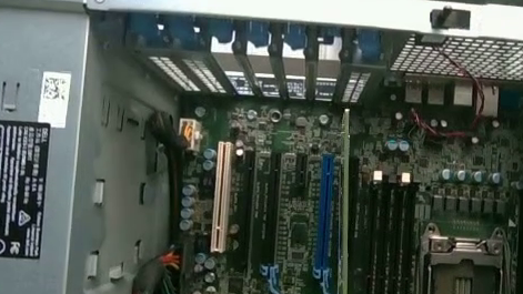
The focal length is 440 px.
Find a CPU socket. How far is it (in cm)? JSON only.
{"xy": [462, 269], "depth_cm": 35.1}
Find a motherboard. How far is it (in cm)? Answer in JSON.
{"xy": [405, 219], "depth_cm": 35.2}
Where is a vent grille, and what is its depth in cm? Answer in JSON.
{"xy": [499, 60], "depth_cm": 28.4}
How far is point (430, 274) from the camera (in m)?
0.35
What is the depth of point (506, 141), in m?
0.36
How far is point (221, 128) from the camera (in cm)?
35.3
